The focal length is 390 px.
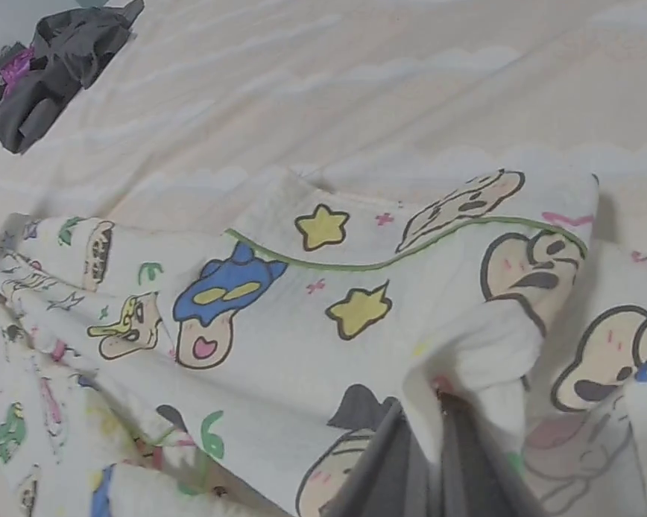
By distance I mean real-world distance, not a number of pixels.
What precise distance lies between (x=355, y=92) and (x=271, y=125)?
0.190 feet

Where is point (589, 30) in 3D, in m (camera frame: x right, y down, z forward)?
(0.123, -0.108, 0.134)

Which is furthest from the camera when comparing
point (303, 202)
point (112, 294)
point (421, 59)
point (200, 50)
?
point (200, 50)

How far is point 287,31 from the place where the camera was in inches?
11.29

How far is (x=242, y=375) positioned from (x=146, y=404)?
60 mm

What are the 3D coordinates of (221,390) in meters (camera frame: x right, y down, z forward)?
(-0.036, 0.045, 0.133)

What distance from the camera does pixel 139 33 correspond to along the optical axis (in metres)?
0.55

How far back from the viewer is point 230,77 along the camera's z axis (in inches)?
11.66

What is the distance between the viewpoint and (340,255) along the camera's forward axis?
0.478ft

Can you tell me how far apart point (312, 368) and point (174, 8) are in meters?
0.62

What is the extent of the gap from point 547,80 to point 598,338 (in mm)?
118

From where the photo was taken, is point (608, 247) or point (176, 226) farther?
point (176, 226)

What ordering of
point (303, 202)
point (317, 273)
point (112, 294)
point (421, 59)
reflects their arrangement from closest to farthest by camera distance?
point (317, 273)
point (303, 202)
point (421, 59)
point (112, 294)

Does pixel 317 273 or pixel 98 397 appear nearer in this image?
pixel 317 273

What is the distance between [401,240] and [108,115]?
1.393 feet

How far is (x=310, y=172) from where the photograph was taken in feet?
0.64

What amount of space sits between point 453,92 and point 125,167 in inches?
10.91

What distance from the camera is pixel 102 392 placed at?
17.8cm

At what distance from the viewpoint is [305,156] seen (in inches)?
8.09

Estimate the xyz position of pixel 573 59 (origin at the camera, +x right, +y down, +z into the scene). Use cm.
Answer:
(11.1, -9.0, 13.6)

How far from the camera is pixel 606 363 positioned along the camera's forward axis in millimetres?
85

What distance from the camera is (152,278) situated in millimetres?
208
